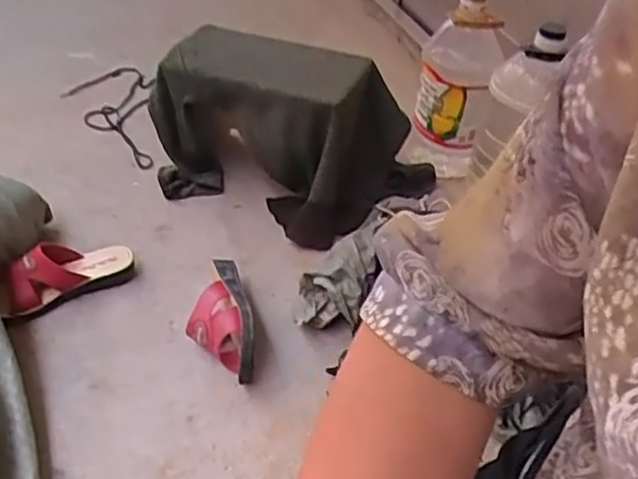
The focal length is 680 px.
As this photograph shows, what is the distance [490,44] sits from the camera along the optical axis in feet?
4.154

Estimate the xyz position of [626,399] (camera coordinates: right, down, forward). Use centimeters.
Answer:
(9.6, 5.0, 21.1)

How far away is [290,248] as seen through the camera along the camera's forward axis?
1225mm

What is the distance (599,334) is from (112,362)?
2.893 ft

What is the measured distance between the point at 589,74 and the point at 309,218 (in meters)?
0.938

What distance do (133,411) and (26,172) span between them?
2.189 ft

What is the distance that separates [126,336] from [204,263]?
0.197 metres

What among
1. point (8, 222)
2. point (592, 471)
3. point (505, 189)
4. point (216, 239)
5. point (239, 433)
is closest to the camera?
point (505, 189)

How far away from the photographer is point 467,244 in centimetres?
29.4

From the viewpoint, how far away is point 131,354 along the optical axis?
1.013m

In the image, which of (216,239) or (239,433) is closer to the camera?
(239,433)

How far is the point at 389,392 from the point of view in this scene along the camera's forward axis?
11.94 inches

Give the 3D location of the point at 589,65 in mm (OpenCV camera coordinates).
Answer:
(102, -65, 254)

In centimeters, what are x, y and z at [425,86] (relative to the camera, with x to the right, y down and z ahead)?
(21.9, -31.2, 138.3)

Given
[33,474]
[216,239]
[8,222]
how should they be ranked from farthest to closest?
[216,239]
[8,222]
[33,474]

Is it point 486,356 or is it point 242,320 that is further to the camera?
point 242,320

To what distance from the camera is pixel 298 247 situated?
3.983ft

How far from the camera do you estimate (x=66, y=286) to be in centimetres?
106.2

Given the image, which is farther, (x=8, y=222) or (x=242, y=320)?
(x=8, y=222)

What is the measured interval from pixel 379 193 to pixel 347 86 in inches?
9.56

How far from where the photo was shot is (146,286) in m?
1.113

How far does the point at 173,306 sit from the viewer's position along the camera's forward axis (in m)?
1.079

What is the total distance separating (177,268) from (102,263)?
0.122 m
